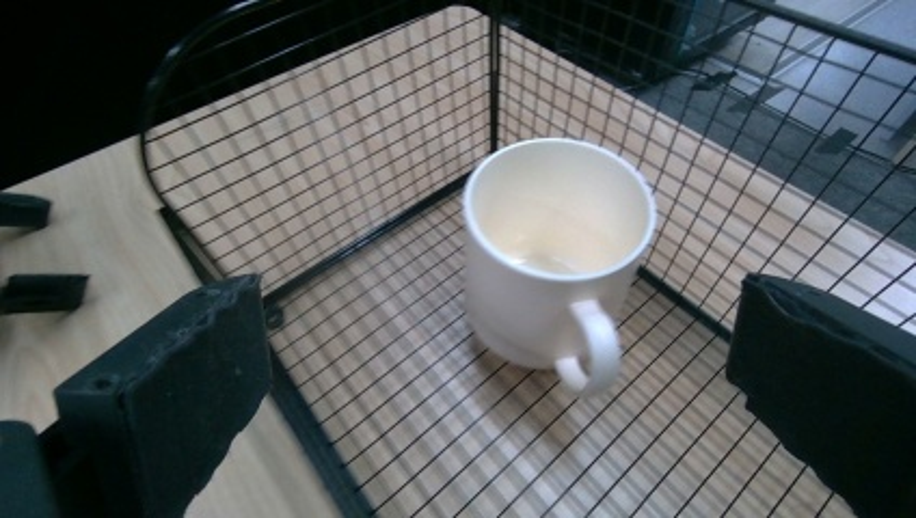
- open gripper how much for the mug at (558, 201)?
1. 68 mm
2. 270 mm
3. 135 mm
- 1
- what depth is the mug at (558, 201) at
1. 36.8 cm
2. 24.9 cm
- 2
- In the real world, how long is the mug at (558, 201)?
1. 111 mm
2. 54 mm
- 1
